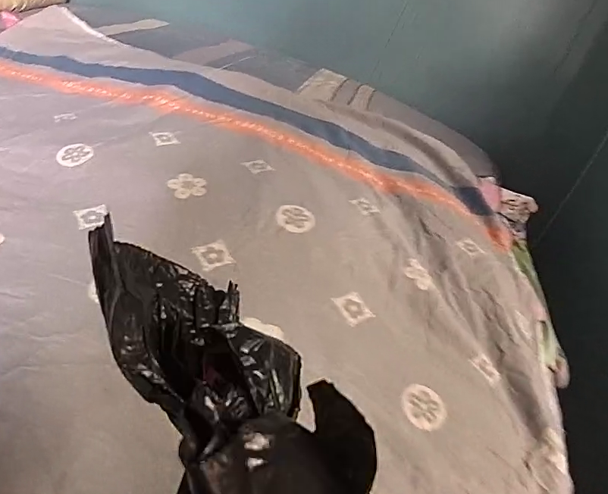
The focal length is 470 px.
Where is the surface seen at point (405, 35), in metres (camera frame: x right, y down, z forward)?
(0.353, -0.749, 1.477)

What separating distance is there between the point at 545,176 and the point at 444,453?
1.487 meters

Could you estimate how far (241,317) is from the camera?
0.408m

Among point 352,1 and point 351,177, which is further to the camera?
point 352,1

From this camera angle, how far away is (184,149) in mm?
606

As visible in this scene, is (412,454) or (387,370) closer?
(412,454)

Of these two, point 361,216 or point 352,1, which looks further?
point 352,1

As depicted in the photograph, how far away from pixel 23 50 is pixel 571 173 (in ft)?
5.534

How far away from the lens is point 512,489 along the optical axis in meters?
0.344

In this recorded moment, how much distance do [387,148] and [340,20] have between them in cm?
93.5

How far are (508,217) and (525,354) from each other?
47.7 cm

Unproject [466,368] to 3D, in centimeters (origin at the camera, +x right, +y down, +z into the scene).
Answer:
(17.2, 12.0, 45.7)

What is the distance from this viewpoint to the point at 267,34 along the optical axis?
1.587m

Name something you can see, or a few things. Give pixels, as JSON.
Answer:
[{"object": "grey flower-patterned blanket", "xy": [117, 206]}, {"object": "crumpled black plastic bag", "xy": [254, 448]}]

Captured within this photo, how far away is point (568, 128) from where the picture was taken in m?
1.447

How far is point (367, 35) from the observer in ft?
4.959

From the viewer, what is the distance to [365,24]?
1.494 meters

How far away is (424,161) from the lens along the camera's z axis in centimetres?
82.6
